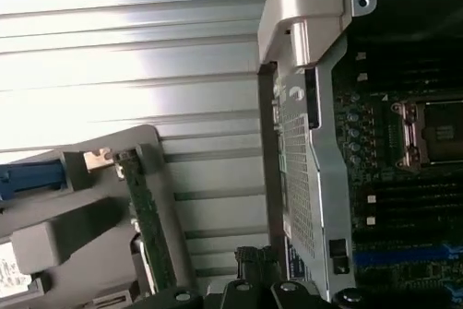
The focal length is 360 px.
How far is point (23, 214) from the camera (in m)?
0.362
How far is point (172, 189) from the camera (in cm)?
37.1
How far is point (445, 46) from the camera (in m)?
0.359
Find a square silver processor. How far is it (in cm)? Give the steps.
Position in the image: (444, 126)
Edges: (439, 96), (446, 164)
Span in pixels = sqrt((446 - 439)^2 + (164 - 96)^2) = 68 px
True span: about 6.7 cm
Distance from the camera = focal length * true span / span in pixels = 360 * 6.7 / 68 = 35.5 cm
